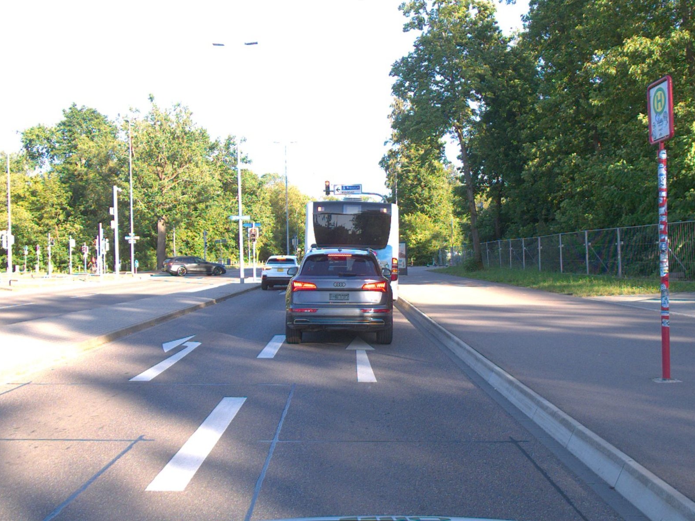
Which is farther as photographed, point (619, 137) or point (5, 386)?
point (619, 137)

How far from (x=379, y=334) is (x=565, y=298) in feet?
29.9

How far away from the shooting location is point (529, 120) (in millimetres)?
41827

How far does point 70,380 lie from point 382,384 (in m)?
3.77

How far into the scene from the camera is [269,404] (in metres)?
7.15

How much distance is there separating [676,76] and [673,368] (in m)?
2.90

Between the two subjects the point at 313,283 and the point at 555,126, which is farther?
the point at 555,126

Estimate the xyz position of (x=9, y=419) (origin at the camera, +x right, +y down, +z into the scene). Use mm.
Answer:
(-3136, 1402, 6560)

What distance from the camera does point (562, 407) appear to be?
20.7 ft

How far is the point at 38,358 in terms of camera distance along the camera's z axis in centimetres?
955

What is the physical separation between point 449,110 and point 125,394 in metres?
42.9

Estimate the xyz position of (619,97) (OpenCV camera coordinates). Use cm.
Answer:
(1038, -595, 2655)

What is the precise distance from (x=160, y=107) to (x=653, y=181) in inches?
2387

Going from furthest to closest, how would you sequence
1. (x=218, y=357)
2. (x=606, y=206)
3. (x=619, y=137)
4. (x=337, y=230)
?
(x=619, y=137) > (x=606, y=206) > (x=337, y=230) > (x=218, y=357)

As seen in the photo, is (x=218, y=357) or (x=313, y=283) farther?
(x=313, y=283)

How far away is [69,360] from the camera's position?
10160 mm

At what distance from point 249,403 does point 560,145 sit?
30.6 meters

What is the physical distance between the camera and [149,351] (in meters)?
11.2

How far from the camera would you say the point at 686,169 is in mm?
23225

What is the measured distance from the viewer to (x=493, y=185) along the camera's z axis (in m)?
52.8

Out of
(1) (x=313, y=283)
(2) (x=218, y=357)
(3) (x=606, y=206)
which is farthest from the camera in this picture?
(3) (x=606, y=206)

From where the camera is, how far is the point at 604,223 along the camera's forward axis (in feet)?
98.6

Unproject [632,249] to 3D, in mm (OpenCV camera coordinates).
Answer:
(11687, -406, 28546)
